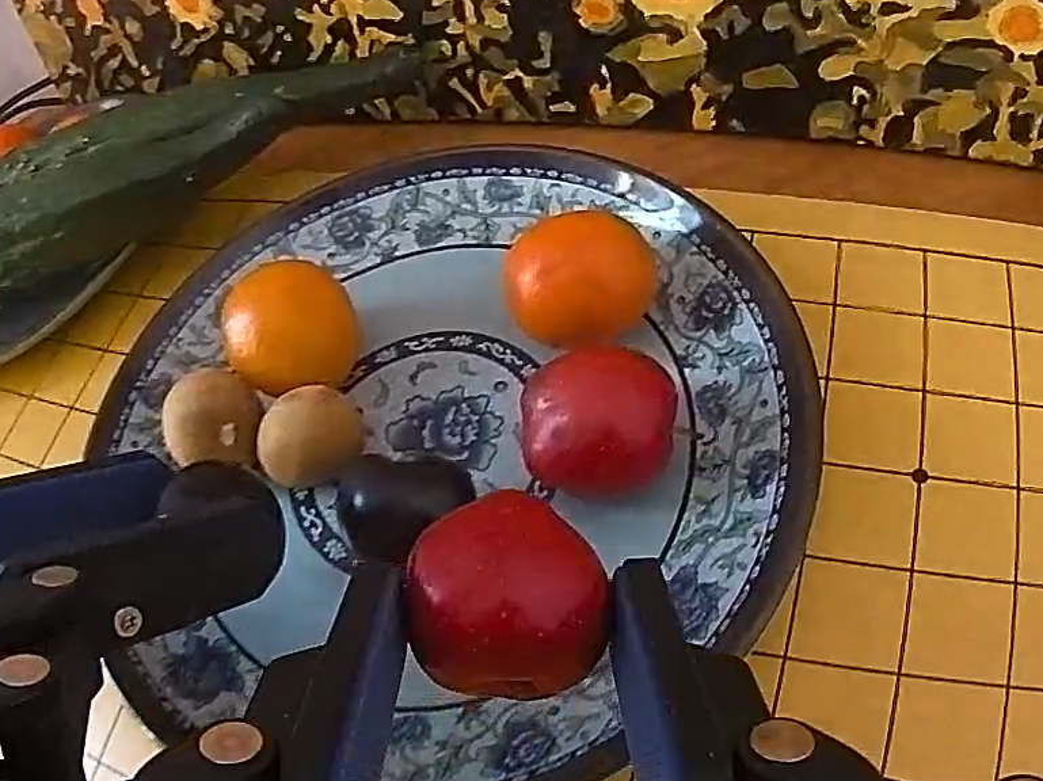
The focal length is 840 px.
Would you mind estimating how wide the red fruit at column 506, row 594 is? about 28 millimeters
I need to know which of the blue patterned plate at column 415, row 233 and the red fruit at column 506, row 594 is farther from the camera. the blue patterned plate
What is the true 3D distance from the blue patterned plate at column 415, row 233 to the red fruit at column 506, row 594? about 143 millimeters
